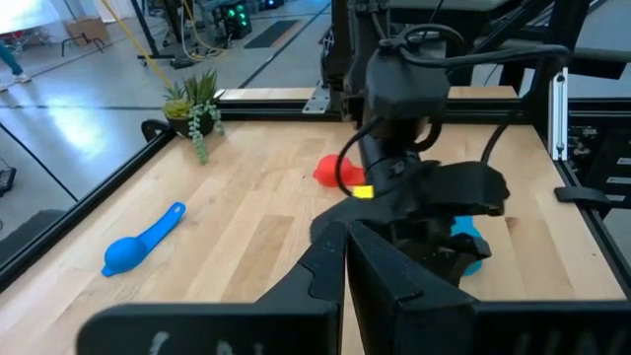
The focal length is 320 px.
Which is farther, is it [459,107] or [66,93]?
[66,93]

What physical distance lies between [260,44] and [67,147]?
2.711m

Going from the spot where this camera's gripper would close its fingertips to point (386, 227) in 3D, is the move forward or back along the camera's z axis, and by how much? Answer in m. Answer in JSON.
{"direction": "forward", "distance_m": 0.112}

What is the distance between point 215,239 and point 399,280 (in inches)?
16.51

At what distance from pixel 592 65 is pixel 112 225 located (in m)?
0.961

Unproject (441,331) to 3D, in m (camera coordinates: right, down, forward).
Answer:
(0.016, 0.020, 0.041)

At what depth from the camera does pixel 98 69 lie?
174.46 inches

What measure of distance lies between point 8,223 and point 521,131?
8.565 feet

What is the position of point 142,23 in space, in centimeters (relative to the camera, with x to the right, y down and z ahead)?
(-227.4, -204.0, 409.4)

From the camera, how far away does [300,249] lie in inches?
16.29

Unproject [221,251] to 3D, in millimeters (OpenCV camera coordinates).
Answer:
(-129, 95, 426)

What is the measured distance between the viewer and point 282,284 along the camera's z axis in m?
0.062

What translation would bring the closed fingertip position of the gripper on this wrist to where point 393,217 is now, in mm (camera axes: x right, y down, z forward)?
(46, 8, 125)

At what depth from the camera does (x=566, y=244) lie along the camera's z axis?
0.374 metres

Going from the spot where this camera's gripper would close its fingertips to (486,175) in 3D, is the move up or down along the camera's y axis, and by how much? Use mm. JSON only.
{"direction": "up", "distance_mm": 23}

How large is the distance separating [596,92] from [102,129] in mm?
3333

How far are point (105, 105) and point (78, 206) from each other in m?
3.442

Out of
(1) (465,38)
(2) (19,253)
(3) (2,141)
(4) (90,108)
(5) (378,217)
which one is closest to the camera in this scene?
(5) (378,217)

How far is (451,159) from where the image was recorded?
1.740 ft

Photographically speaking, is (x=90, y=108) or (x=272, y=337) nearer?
(x=272, y=337)

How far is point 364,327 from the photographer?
3.22 inches

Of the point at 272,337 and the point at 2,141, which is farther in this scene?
the point at 2,141

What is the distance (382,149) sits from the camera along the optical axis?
291 millimetres

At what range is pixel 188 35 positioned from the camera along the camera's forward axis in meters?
4.557

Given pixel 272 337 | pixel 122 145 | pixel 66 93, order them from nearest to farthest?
pixel 272 337 → pixel 122 145 → pixel 66 93

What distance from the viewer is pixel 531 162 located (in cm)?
50.2

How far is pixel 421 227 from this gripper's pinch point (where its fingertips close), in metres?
0.155
